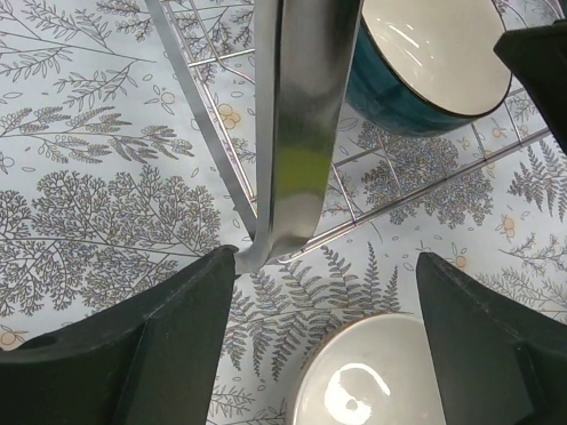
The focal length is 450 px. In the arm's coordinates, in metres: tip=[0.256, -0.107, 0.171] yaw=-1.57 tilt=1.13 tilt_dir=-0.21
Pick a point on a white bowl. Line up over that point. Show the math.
White bowl: pixel (366, 417)
Going straight down, the gripper lands at: (229, 280)
Error right in the picture ≈ 0.094 m
Error up in the picture ≈ -0.090 m
Picture right, in the arm's axes = (cos(yaw), sin(yaw)) = (cos(-1.57), sin(-1.57)) = (0.001, -1.000)
Picture up, in the arm's axes = (-sin(yaw), cos(yaw)) = (1.000, 0.001)
Move = error right × picture right + error up × picture up = 0.094 × (0.001, -1.000) + (-0.090) × (1.000, 0.001) = (-0.090, -0.094) m
Target = tip + move = (0.256, -0.107) + (-0.090, -0.094) = (0.166, -0.201) m
Distance to move = √((-0.090)² + (-0.094)²) = 0.130 m
Lined up before moving (within 0.02 m)? 0.130 ≥ 0.02, so no
